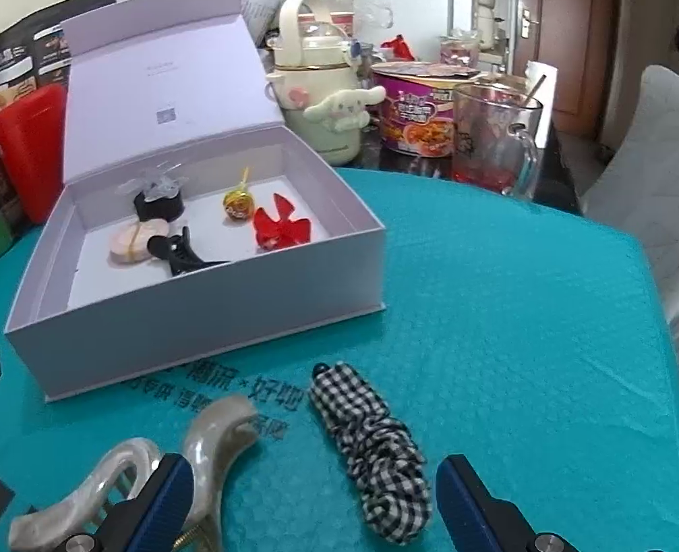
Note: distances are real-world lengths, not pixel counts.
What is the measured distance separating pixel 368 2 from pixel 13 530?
835 mm

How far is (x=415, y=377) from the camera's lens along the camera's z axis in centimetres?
21.3

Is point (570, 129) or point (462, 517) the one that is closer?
point (462, 517)

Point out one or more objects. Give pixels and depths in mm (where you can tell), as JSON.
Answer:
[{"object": "white open box", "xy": [202, 345], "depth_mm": 222}, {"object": "noodle cup", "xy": [418, 108], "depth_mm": 451}, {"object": "checked scrunchie", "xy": [372, 460], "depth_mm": 152}, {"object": "plush toy", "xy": [328, 106], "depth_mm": 382}, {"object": "glass mug", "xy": [499, 143]}]

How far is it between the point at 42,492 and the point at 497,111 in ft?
1.375

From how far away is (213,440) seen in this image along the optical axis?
156 mm

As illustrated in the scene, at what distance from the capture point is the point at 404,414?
195mm

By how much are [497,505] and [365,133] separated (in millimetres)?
522

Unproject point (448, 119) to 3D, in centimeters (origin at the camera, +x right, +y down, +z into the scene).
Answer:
(12.9, -18.9, 45.9)

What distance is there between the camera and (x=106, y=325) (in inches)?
7.56

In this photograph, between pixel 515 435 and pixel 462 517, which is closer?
pixel 462 517

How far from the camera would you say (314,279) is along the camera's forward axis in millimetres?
226

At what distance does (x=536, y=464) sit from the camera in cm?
16.6

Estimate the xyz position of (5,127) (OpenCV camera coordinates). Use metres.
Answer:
(-0.350, -0.182, 0.320)

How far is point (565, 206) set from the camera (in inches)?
16.03

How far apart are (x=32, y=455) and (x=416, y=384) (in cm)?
21.9

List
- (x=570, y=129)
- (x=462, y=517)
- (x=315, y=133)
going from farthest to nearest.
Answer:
(x=570, y=129) → (x=315, y=133) → (x=462, y=517)

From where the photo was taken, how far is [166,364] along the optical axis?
0.722ft
